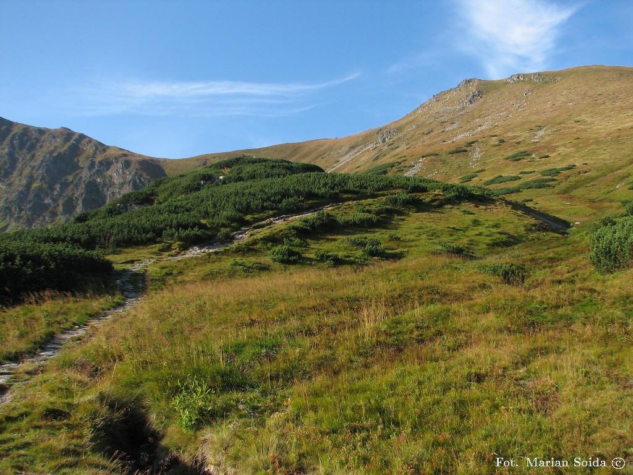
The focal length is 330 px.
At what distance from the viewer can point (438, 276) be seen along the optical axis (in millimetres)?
15734

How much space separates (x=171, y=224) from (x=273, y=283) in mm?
17576

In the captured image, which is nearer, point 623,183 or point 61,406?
point 61,406

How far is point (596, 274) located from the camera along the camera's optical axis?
1247cm

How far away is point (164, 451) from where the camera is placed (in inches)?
211

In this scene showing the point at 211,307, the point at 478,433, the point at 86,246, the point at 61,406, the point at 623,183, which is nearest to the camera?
the point at 478,433

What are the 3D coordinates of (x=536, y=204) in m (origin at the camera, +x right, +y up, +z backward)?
(33.63, 5.06, -50.00)

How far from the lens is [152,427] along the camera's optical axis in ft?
19.3

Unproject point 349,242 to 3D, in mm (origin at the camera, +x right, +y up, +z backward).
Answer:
(2796, -392, -27625)

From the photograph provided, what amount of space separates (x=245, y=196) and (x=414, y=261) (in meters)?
23.1

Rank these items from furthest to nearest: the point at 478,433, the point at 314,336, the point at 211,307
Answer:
the point at 211,307 → the point at 314,336 → the point at 478,433

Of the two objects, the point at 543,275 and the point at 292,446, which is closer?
the point at 292,446

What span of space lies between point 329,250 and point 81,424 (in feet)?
70.0

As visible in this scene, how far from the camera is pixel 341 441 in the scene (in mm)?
4801

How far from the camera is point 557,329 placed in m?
8.09

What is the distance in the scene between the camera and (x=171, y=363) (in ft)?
23.9

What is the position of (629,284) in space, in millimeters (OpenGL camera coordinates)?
(9514, -1418, -9930)

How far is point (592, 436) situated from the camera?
4359 mm

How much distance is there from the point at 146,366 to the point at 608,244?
16.5 metres

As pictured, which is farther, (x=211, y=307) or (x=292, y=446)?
(x=211, y=307)

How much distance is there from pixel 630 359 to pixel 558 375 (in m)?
1.46

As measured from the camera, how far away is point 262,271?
21438 millimetres

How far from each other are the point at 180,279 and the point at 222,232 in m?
9.33
